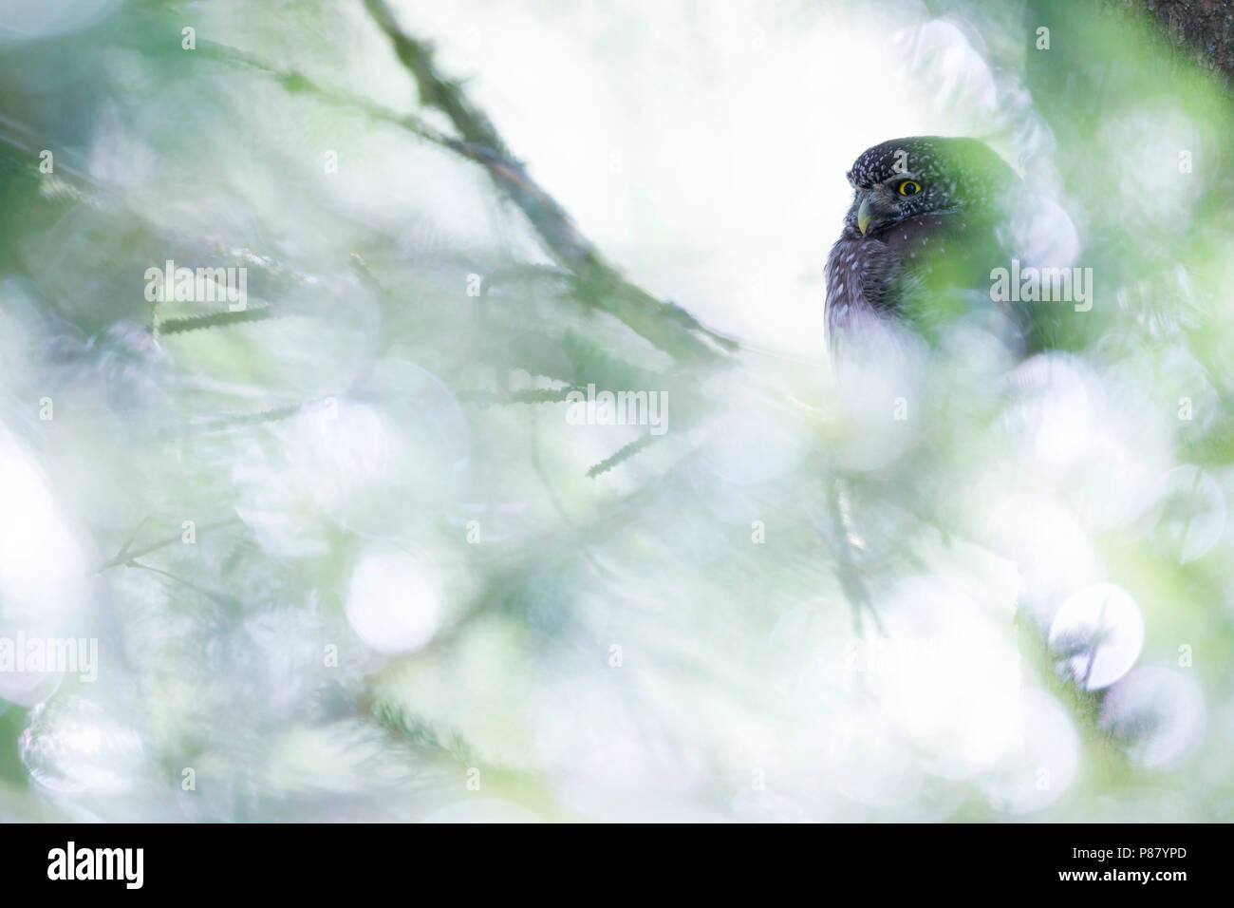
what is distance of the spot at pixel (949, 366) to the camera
11.2in
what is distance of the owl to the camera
12.3in
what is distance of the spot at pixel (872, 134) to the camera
11.7in
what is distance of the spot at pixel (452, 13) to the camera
11.5in
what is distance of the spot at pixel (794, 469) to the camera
11.4in
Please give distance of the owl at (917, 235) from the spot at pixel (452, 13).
7.1in
